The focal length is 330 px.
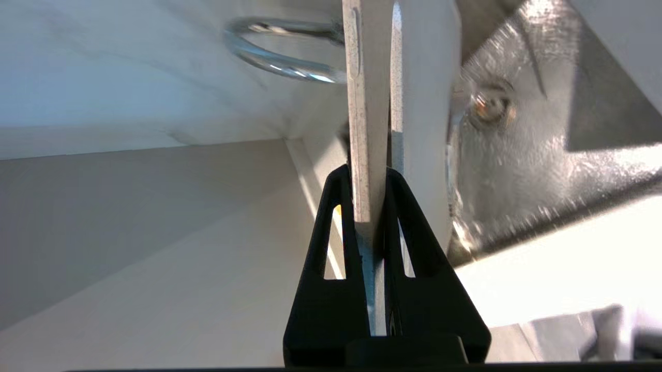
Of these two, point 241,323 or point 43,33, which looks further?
point 241,323

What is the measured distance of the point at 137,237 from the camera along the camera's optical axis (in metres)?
0.786

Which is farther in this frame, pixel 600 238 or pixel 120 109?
pixel 120 109

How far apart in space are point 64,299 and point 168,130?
420 millimetres

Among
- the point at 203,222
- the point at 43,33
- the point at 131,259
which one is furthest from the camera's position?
the point at 203,222

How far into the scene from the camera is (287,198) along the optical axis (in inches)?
40.29

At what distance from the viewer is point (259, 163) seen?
1.032m

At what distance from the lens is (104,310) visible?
27.37 inches

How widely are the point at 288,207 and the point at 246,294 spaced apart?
0.283 meters

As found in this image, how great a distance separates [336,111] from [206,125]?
0.335m

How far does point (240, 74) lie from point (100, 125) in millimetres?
333

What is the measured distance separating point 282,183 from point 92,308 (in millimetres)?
564

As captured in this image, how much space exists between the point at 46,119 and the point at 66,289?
1.156 ft

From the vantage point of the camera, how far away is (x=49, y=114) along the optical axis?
65.2cm

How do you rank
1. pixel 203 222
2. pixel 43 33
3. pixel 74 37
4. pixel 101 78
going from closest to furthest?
pixel 43 33 < pixel 74 37 < pixel 101 78 < pixel 203 222

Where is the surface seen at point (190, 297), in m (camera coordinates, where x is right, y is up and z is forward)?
(-0.338, -0.266, 0.782)

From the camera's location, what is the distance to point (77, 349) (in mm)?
649

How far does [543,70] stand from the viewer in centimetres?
48.8

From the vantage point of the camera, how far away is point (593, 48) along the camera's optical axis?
0.418 metres

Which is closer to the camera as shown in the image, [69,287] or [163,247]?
[69,287]

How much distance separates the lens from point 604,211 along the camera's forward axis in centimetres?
40.0

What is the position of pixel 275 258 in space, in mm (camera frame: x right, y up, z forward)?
(-159, -201, 921)

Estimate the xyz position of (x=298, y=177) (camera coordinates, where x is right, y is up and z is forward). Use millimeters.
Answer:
(-109, 26, 1074)
